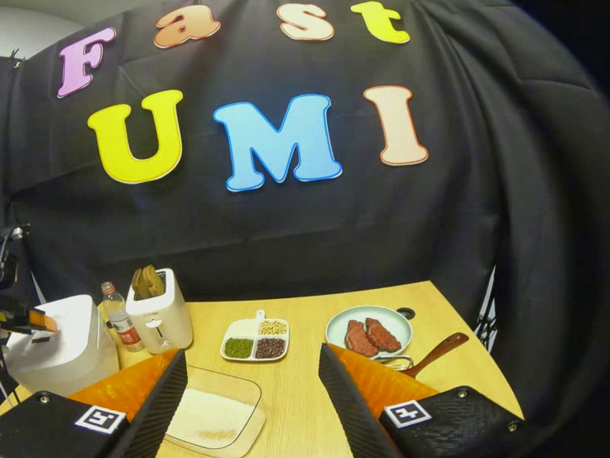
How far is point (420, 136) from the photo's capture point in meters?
0.784

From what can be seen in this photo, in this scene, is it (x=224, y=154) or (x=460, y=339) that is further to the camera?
(x=224, y=154)

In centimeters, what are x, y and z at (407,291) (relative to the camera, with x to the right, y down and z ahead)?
(31.8, 20.6, 74.6)

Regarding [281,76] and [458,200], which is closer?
[281,76]

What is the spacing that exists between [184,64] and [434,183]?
0.913 metres

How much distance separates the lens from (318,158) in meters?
0.771

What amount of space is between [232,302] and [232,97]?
704mm

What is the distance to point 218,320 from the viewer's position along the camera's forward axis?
0.663 metres

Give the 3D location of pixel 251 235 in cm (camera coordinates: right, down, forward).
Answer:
(-16.2, 2.2, 79.4)

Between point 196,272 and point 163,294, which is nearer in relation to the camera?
point 163,294

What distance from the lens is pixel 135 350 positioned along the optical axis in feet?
1.615

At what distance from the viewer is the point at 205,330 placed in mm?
612

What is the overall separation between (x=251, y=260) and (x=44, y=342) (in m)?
0.645

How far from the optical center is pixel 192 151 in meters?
0.706

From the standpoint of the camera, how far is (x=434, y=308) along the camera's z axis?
0.645m

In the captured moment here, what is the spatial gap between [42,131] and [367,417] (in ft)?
3.775

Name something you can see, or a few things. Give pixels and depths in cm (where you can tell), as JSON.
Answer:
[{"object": "pale wood-grain table", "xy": [298, 442]}, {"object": "white toaster", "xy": [161, 318], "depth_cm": 47.6}, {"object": "white divided dish", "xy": [254, 339], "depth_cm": 56.7}]

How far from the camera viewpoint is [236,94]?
2.247 feet
